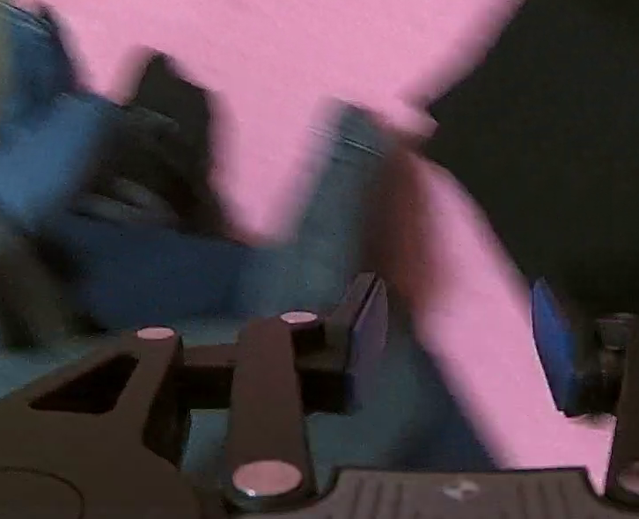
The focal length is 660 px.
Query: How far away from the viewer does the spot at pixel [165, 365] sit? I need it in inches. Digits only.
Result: 4
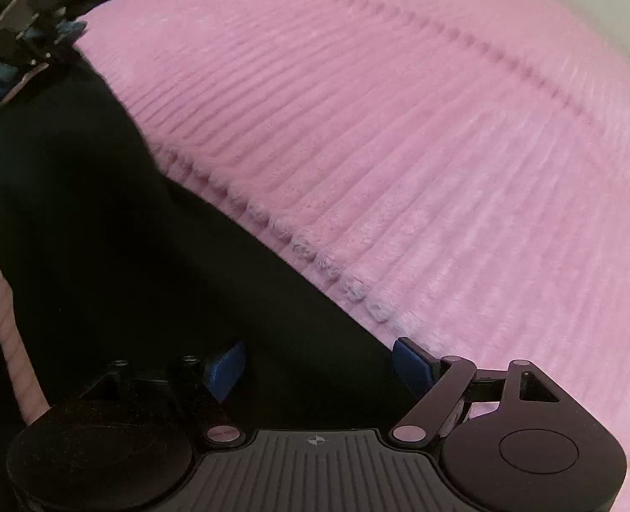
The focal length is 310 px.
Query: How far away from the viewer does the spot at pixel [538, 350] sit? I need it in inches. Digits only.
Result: 6
